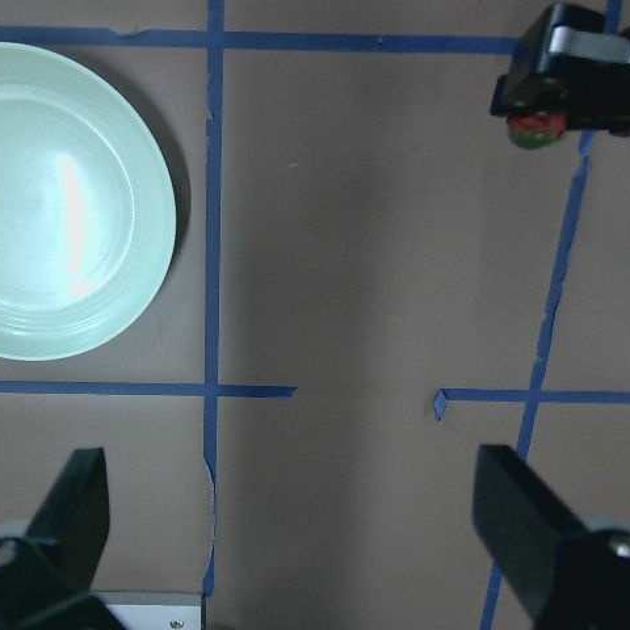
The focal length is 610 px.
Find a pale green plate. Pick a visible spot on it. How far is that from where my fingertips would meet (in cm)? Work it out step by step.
Where the fingertips would meet: pixel (289, 462), depth: about 15.9 cm
Pale green plate: pixel (15, 189), depth: about 39.8 cm
Forward = object depth - fingertip depth = 39.8 - 15.9 = 23.9 cm
Right of the fingertips: about -16.1 cm
Down from the fingertips: about -11.9 cm
Distance = sqrt(forward^2 + right^2 + down^2) = sqrt(23.9^2 + (-16.1)^2 + (-11.9)^2) = 31.2 cm
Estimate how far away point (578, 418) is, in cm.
46.1
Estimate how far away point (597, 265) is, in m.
0.422
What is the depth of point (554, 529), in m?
0.108
